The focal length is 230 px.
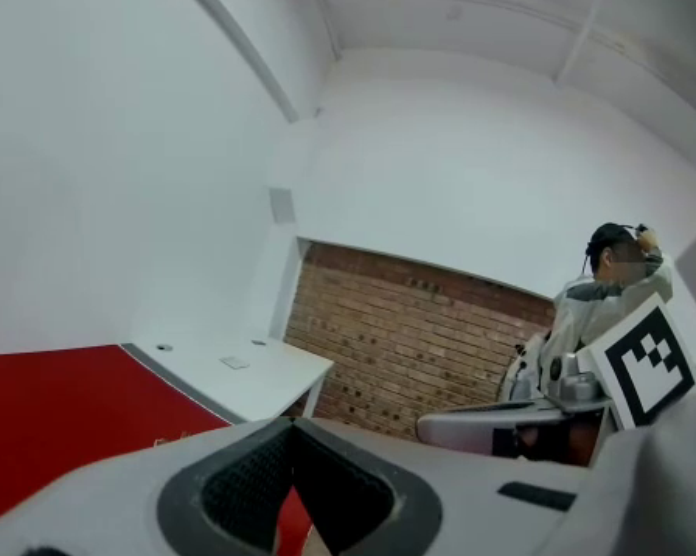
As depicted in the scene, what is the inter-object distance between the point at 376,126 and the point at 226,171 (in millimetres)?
1095

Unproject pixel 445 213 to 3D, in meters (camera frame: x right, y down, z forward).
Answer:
(0.576, -0.380, 1.389)

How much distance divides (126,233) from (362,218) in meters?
1.219

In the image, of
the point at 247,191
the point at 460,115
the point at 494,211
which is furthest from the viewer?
the point at 460,115

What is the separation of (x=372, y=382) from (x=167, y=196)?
1504 millimetres

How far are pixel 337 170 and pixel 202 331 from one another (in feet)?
4.248

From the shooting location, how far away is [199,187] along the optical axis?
0.830m

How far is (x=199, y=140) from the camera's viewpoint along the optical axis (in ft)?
2.530

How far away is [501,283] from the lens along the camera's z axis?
1323 mm

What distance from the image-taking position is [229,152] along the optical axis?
95.2 centimetres

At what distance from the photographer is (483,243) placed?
1.335 meters

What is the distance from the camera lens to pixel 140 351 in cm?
58.0

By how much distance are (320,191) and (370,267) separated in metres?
0.593

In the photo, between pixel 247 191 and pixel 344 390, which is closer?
pixel 247 191

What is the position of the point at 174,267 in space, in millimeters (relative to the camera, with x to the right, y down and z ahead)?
(-687, -57, 780)

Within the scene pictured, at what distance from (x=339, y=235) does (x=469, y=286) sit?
0.868 meters

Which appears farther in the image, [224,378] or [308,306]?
[308,306]

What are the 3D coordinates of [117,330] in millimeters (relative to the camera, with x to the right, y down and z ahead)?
(-786, 165, 549)

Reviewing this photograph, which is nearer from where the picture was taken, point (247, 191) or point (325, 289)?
point (247, 191)

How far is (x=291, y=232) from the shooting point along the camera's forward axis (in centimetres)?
147.0

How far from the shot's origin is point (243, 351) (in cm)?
97.0

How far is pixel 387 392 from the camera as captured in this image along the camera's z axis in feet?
4.691

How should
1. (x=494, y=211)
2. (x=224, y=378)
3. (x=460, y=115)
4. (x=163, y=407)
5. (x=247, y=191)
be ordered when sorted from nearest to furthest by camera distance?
(x=163, y=407)
(x=224, y=378)
(x=247, y=191)
(x=494, y=211)
(x=460, y=115)
